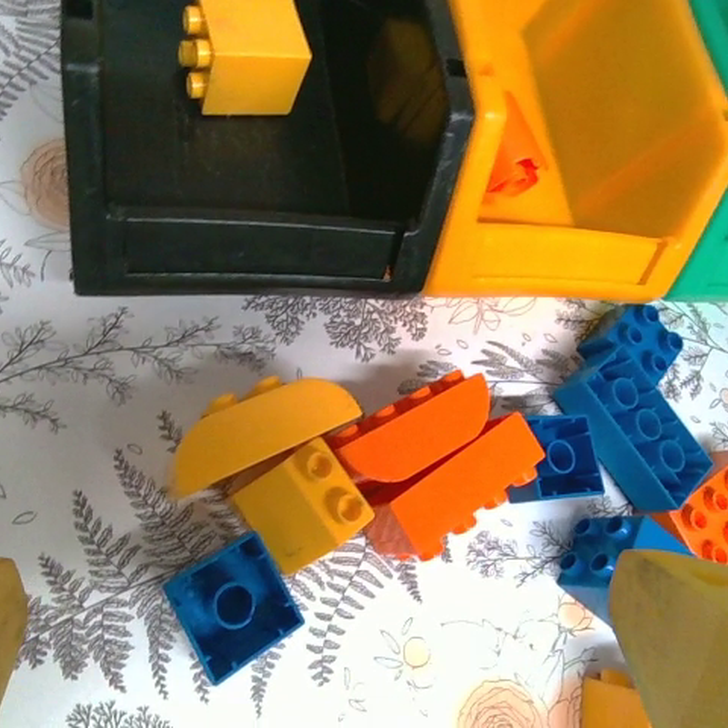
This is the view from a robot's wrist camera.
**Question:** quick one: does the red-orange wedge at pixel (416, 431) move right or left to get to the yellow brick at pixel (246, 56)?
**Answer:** Left.

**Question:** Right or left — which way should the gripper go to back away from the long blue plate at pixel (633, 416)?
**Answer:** Left.

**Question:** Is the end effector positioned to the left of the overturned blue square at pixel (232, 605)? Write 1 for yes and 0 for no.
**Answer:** 0

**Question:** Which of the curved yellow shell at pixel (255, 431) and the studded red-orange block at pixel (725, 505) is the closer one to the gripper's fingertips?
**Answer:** The curved yellow shell.

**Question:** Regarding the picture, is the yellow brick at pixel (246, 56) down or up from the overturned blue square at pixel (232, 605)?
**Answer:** Up.

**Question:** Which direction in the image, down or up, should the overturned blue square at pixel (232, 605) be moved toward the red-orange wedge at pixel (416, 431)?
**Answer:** Up.

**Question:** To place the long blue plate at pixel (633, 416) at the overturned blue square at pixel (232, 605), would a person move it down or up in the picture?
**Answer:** Down.

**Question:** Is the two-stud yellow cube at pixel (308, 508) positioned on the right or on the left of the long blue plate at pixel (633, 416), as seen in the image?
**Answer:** Left.

